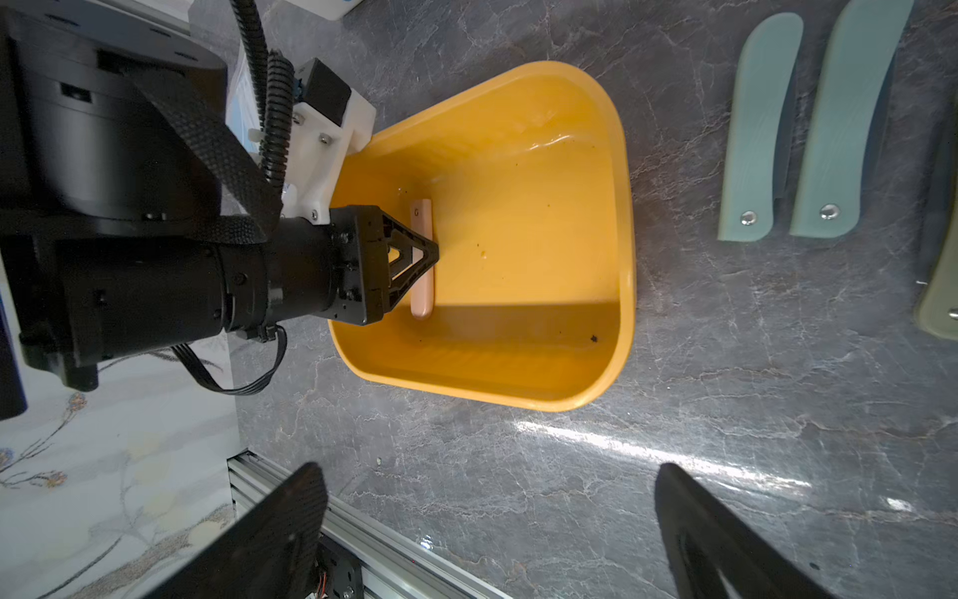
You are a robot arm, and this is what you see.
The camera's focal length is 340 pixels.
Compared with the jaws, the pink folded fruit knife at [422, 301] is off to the left.
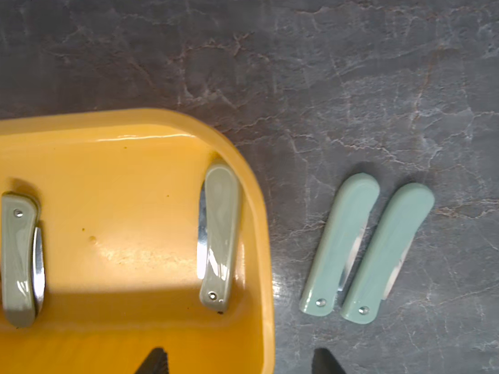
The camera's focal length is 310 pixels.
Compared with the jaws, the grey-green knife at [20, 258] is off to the left.
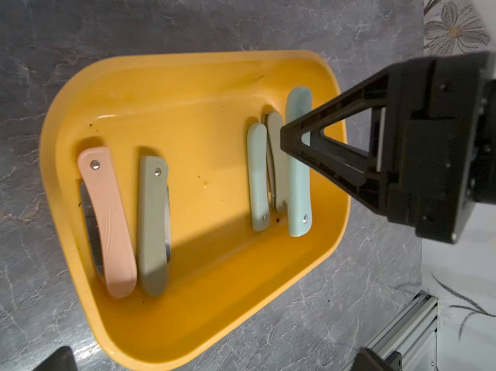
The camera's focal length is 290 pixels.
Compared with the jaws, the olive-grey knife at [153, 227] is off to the left.
